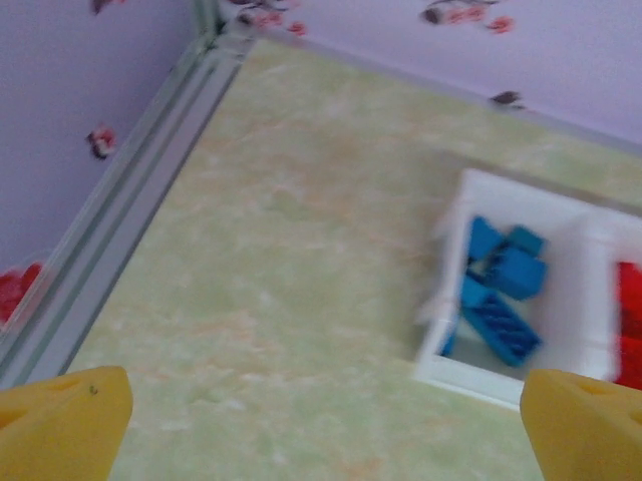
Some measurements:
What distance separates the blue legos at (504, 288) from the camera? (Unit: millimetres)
369 millimetres
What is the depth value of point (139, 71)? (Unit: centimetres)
44.7 centimetres
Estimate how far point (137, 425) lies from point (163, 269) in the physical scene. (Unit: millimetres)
133 millimetres
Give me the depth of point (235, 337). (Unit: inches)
13.7 inches
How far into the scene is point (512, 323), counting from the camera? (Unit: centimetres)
35.1 centimetres
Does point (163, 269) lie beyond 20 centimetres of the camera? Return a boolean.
true
